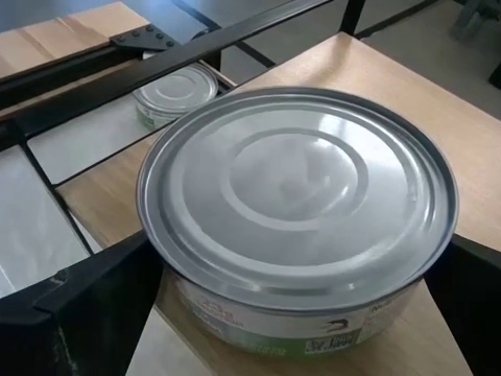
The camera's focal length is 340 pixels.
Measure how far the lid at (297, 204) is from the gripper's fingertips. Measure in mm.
Roughly 18 mm.

